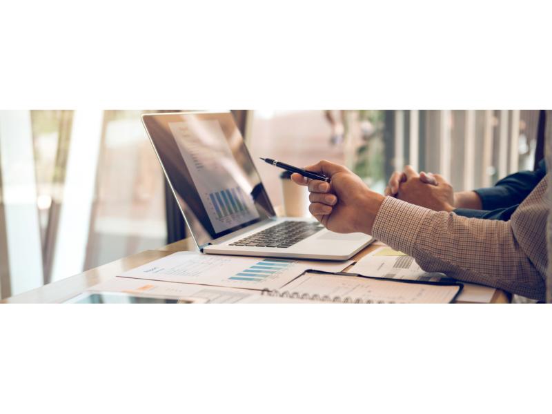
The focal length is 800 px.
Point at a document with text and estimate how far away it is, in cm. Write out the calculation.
Location: (228, 270)
Endpoints: (119, 274), (350, 262)
Span in the image = √((350 - 119)² + (274 - 262)²) = 231 px
Physical span ≈ 28.0 cm
Depth = focal length × physical span / span in the image = 800 × 28.0 / 231 = 97.0 cm
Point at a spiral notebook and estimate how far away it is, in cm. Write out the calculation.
Location: (366, 290)
Endpoints: (264, 291), (459, 292)
Span in the image = √((459 - 264)² + (292 - 291)²) = 195 px
Physical span ≈ 21.1 cm
Depth = focal length × physical span / span in the image = 800 × 21.1 / 195 = 86.6 cm
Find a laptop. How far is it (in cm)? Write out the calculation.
Location: (233, 192)
Endpoints: (142, 118), (345, 259)
Span in the image = √((345 - 142)² + (259 - 118)²) = 247 px
Physical span ≈ 35.0 cm
Depth = focal length × physical span / span in the image = 800 × 35.0 / 247 = 113.4 cm
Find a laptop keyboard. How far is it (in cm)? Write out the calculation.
Location: (281, 234)
Endpoints: (230, 245), (323, 226)
Span in the image = √((323 - 230)² + (245 - 226)²) = 95 px
Physical span ≈ 13.3 cm
Depth = focal length × physical span / span in the image = 800 × 13.3 / 95 = 112.0 cm
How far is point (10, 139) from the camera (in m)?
1.69
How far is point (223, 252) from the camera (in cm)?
104.3
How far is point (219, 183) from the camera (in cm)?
116.5
